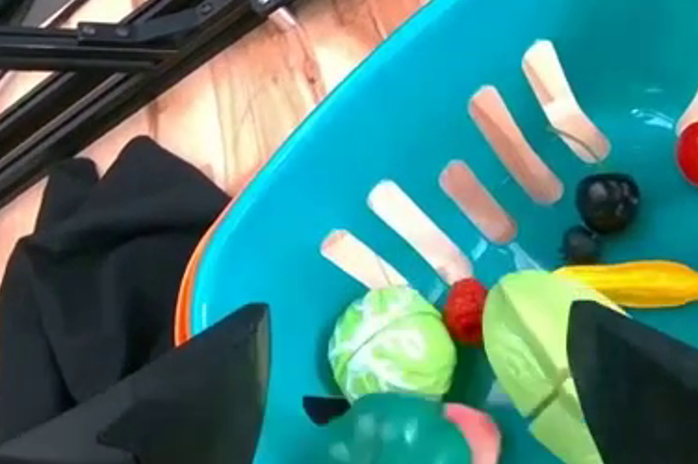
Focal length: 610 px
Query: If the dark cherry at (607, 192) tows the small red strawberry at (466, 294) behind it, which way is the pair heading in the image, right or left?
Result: right
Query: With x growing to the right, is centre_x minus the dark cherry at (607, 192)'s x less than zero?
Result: yes
